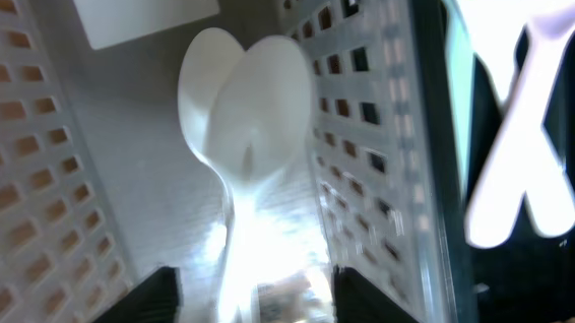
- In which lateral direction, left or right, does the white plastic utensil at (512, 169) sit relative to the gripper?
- Right.
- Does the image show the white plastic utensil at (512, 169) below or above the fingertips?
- Above.
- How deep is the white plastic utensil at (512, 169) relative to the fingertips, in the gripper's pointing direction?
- 7.6 centimeters.
